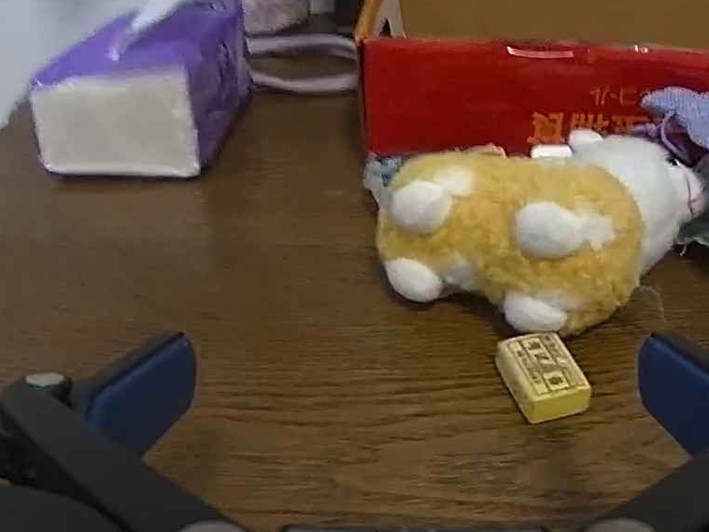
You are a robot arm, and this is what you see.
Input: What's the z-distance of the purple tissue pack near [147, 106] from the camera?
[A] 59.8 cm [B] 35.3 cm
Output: B
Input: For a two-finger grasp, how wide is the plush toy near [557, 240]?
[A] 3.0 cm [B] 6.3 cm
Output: B
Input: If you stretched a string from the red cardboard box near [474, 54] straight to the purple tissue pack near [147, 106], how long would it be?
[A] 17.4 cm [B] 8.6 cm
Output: A
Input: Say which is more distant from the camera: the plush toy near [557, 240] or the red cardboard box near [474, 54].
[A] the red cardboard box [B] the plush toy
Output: A
